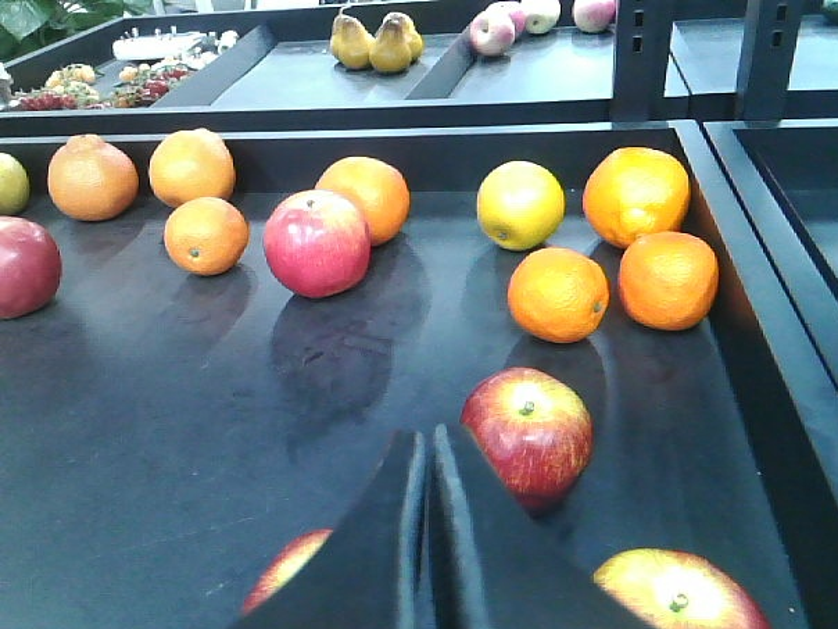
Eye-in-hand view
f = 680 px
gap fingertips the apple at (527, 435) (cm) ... 24
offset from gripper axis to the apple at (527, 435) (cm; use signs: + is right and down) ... (6, 12)
